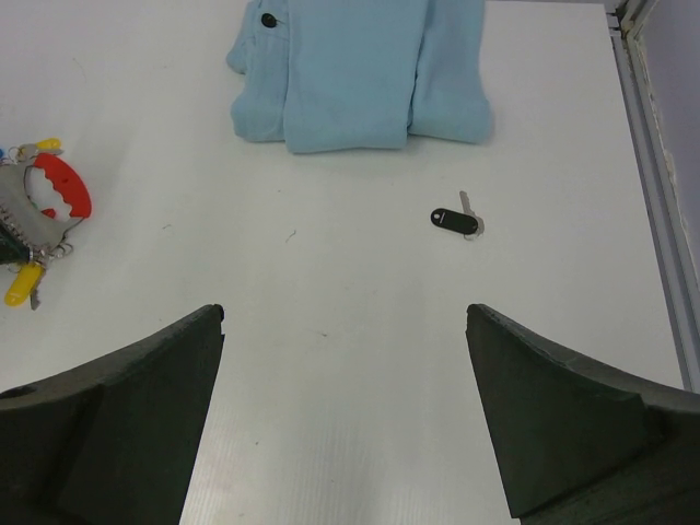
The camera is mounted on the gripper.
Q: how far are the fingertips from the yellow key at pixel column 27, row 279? I estimate 42.7 cm.
